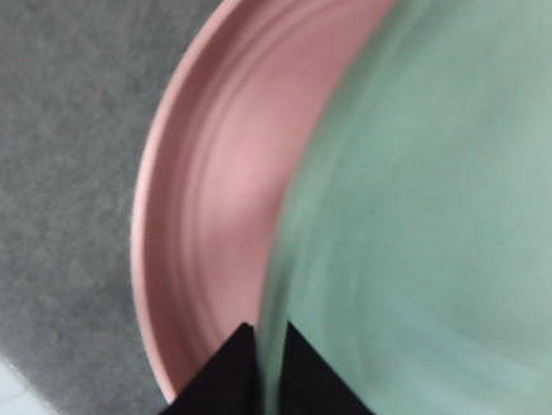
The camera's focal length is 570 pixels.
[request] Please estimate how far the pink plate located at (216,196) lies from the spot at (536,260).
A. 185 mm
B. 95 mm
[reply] B.
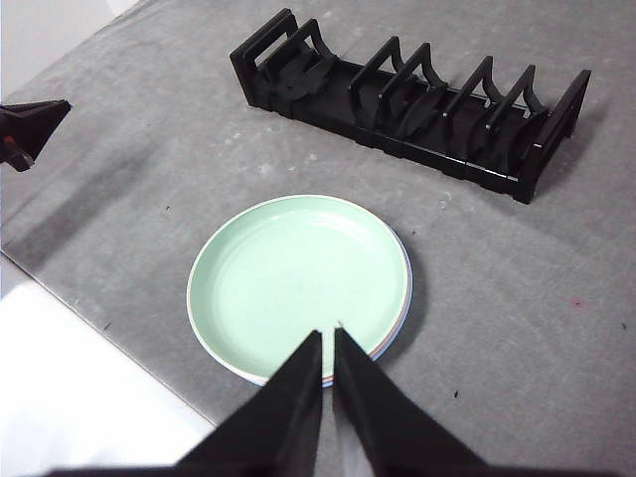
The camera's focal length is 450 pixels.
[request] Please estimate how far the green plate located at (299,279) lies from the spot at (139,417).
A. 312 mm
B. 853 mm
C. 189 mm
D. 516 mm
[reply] C.
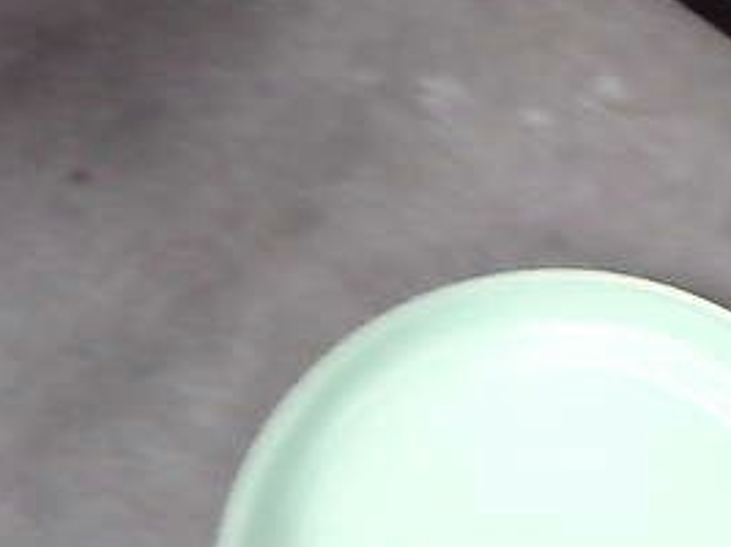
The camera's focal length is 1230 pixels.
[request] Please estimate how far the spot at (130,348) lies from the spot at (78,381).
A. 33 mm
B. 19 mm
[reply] B.
